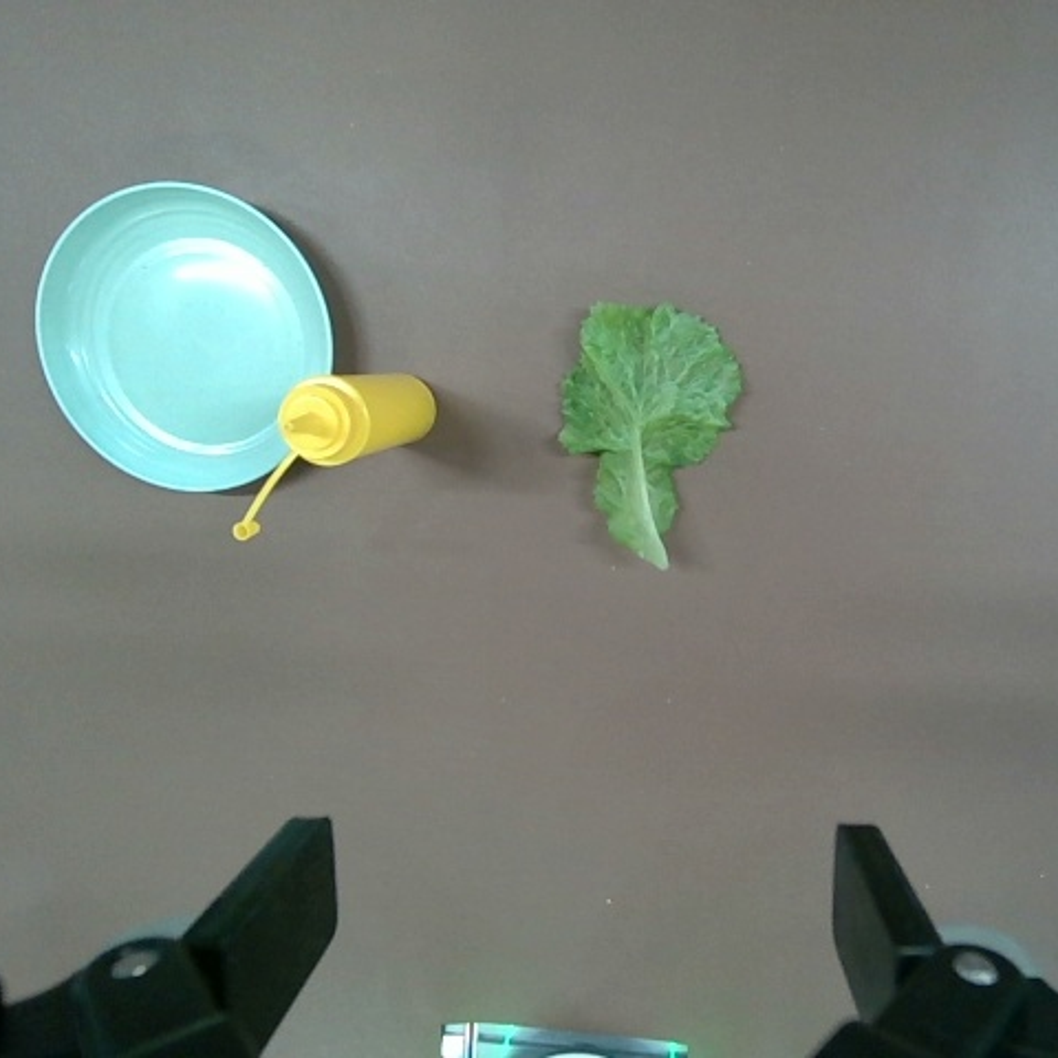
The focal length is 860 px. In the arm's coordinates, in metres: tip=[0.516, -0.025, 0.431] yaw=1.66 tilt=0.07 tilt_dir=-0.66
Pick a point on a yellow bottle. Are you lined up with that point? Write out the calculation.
Yellow bottle: at (338, 419)
Spot straight below the gripper: (658, 515)
Gap right in the image ≈ -0.158 m
Gap up in the image ≈ 0.071 m
Image right, in the arm's axes = (cos(yaw), sin(yaw)) = (cos(1.66), sin(1.66)) = (-0.089, 0.996)
Image up, in the arm's axes = (-sin(yaw), cos(yaw)) = (-0.996, -0.089)
Move = gap right × image right + gap up × image up = -0.158 × (-0.089, 0.996) + 0.071 × (-0.996, -0.089) = (-0.057, -0.164) m
Goal = tip + move = (0.516, -0.025) + (-0.057, -0.164) = (0.459, -0.189) m
Length of the move = √((-0.057)² + (-0.164)²) = 0.174 m
Lined up (within 0.02 m)? 0.174 ≥ 0.02, so no
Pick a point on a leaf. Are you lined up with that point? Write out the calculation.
Leaf: at (651, 391)
Spot straight below the gripper: (658, 515)
Gap right in the image ≈ -0.004 m
Gap up in the image ≈ 0.084 m
Image right, in the arm's axes = (cos(yaw), sin(yaw)) = (cos(1.66), sin(1.66)) = (-0.089, 0.996)
Image up, in the arm's axes = (-sin(yaw), cos(yaw)) = (-0.996, -0.089)
Move = gap right × image right + gap up × image up = -0.004 × (-0.089, 0.996) + 0.084 × (-0.996, -0.089) = (-0.083, -0.011) m
Goal = tip + move = (0.516, -0.025) + (-0.083, -0.011) = (0.433, -0.036) m
Length of the move = √((-0.083)² + (-0.011)²) = 0.084 m
Lined up (within 0.02 m)? 0.084 ≥ 0.02, so no
